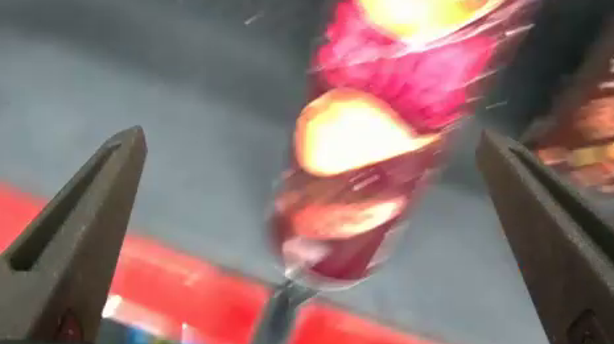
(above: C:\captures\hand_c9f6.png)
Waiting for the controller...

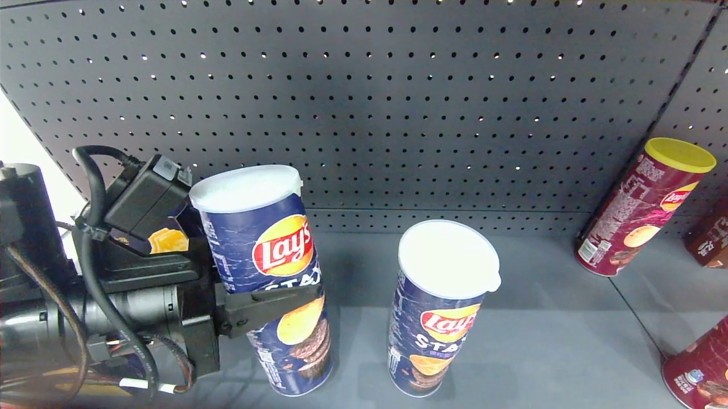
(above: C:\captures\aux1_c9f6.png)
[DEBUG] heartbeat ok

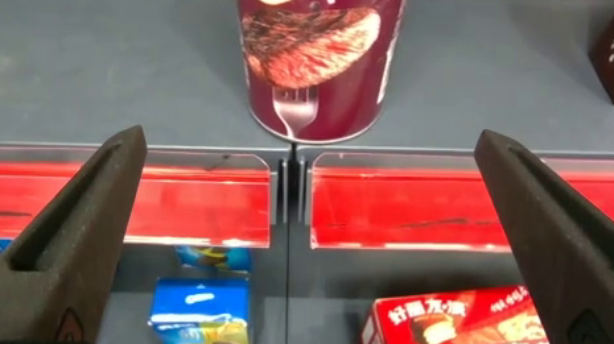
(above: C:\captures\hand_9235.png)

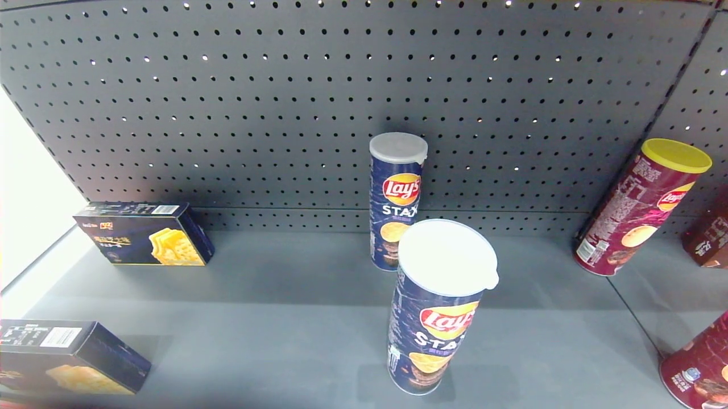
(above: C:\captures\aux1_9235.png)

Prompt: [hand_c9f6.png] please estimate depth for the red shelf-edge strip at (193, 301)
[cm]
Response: 22

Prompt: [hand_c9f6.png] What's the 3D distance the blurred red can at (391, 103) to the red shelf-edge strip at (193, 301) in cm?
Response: 14

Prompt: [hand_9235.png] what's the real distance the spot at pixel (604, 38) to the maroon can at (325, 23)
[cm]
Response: 17

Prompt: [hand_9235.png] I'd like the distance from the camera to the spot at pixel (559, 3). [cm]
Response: 27

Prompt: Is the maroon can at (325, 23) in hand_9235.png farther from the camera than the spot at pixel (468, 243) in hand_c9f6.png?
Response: no

